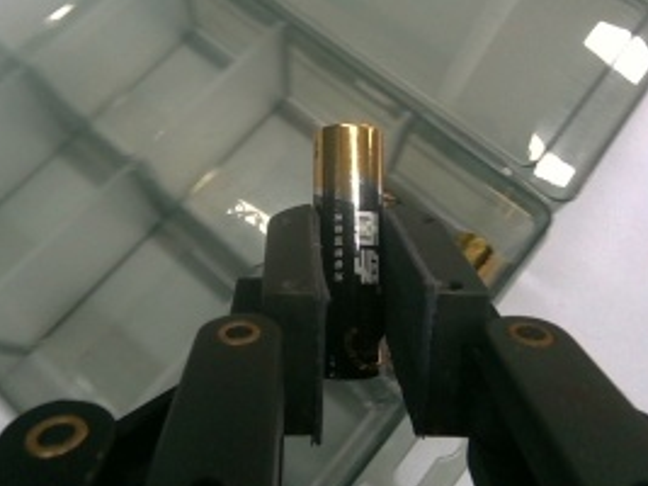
Question: Estimate the camera's range to the battery near (350, 249).
[1] 4.9cm
[2] 9.5cm
Answer: 2

Question: Estimate the camera's range to point (277, 110).
[1] 9.2cm
[2] 19.6cm
Answer: 2

Question: Estimate the camera's range to the open box near (30, 217).
[1] 35.8cm
[2] 18.0cm
Answer: 2

Question: Estimate the camera's range to point (78, 416).
[1] 5.9cm
[2] 3.3cm
Answer: 1

Question: Estimate the camera's range to point (178, 450).
[1] 1.3cm
[2] 2.5cm
[3] 5.0cm
[4] 0.6cm
Answer: 3

Question: Estimate the camera's range to point (30, 292).
[1] 22.5cm
[2] 14.4cm
Answer: 2

Question: Compare point (603, 64) with point (382, 479): which one is closer to the camera?
[1] point (382, 479)
[2] point (603, 64)
Answer: 1

